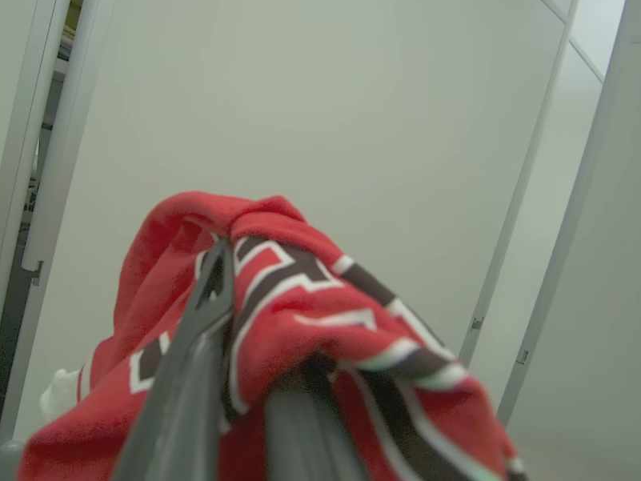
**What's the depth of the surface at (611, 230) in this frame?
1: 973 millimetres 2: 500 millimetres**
1: 973 millimetres

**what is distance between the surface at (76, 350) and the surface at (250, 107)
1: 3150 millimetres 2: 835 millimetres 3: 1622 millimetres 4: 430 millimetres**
4: 430 millimetres

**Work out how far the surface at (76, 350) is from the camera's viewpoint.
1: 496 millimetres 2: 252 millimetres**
1: 496 millimetres

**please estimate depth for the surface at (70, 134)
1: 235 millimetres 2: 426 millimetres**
2: 426 millimetres

